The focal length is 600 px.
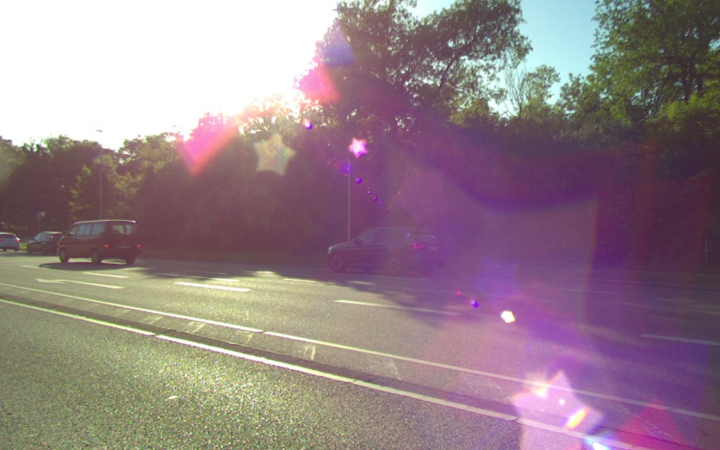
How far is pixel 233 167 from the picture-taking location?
48528 mm

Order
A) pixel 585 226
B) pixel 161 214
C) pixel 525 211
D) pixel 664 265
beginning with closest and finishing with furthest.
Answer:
1. pixel 664 265
2. pixel 585 226
3. pixel 525 211
4. pixel 161 214

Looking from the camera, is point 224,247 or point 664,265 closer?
point 664,265

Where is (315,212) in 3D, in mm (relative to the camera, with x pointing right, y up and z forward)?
(-2603, 711, 35543)

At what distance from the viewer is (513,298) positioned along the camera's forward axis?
13.2m

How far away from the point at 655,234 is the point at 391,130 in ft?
48.8

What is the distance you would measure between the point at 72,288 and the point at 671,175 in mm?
21622

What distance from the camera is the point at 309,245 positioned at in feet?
120

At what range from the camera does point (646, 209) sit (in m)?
22.8

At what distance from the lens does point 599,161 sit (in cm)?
2568

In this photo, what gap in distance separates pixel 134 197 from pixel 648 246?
2001 inches

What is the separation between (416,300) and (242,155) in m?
39.6

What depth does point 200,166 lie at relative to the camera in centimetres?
5142

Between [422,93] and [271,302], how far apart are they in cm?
2550

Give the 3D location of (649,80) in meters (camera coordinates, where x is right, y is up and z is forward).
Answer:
(17.99, 8.74, 36.44)

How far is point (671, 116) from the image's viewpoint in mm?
28087

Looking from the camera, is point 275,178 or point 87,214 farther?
point 87,214

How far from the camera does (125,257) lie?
86.1ft

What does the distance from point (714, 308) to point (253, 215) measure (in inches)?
1283

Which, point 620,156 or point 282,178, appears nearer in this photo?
point 620,156

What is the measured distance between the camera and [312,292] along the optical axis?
14339mm

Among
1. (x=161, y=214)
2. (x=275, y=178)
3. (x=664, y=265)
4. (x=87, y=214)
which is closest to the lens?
(x=664, y=265)

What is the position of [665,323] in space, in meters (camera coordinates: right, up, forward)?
(4.83, -1.50, 9.32)
